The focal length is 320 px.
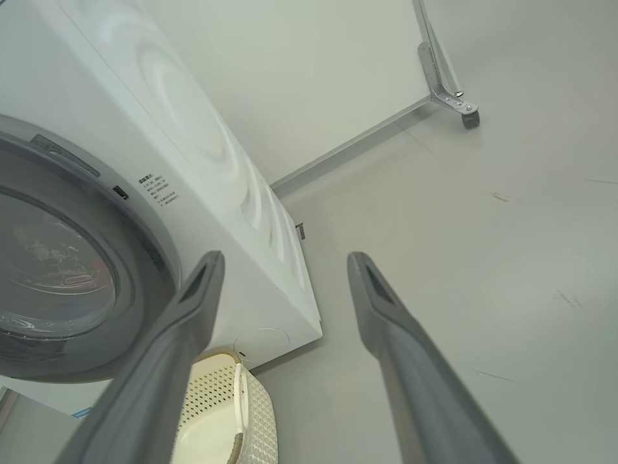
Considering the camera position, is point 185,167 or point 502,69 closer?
point 185,167

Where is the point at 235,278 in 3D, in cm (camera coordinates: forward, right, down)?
(45.8, -10.9, 6.9)

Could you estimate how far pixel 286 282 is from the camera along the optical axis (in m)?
0.52

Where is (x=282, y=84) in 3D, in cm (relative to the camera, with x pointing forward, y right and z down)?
(88.7, -7.5, -40.2)

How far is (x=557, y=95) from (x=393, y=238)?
1.445ft

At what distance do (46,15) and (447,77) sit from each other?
94.6 centimetres

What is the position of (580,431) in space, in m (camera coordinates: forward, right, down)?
(0.346, 0.300, 0.219)

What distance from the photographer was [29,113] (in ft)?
0.95

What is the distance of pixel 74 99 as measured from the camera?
292mm

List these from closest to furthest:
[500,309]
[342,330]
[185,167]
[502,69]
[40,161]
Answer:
[40,161] → [185,167] → [500,309] → [342,330] → [502,69]

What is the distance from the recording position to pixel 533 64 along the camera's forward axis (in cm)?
82.9

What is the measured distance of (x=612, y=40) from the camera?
0.71 meters

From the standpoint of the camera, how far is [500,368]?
1.424 feet

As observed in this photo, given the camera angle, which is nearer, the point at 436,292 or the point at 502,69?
the point at 436,292

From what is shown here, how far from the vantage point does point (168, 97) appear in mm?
438

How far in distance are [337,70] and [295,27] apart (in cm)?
15.5

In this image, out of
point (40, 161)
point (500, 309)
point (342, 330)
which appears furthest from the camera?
point (342, 330)

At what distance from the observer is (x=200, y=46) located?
2.603 feet

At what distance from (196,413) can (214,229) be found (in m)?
0.40

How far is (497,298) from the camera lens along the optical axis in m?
0.50

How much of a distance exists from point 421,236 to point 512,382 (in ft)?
1.06

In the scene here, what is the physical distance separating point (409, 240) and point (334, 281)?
0.19 meters

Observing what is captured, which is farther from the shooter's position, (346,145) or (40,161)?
(346,145)
